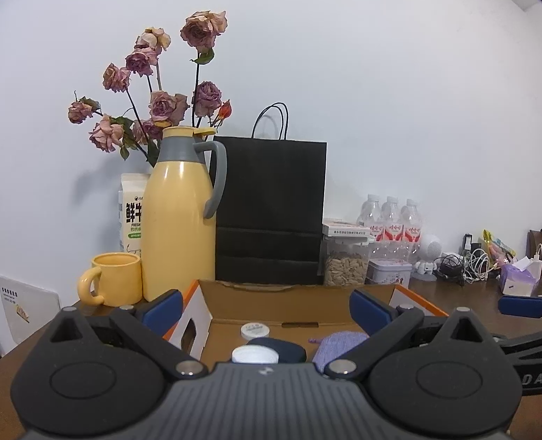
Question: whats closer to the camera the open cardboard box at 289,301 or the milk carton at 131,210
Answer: The open cardboard box

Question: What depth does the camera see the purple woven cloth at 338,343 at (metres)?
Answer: 0.271 metres

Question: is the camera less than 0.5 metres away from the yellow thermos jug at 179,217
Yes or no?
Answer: Yes

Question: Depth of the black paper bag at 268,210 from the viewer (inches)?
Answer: 22.0 inches

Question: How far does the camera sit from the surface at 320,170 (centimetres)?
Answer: 54.6 centimetres

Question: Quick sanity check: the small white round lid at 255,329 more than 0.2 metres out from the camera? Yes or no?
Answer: Yes

